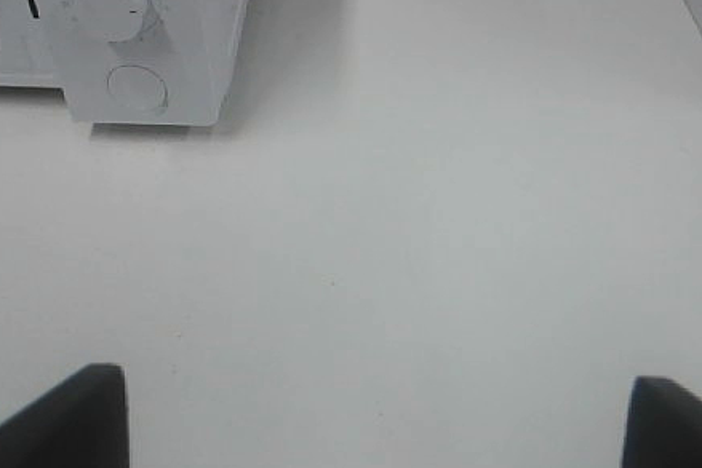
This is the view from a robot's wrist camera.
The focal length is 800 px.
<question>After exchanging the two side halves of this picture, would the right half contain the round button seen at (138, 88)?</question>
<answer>Yes</answer>
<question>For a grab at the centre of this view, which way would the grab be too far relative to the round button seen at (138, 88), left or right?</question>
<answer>Right</answer>
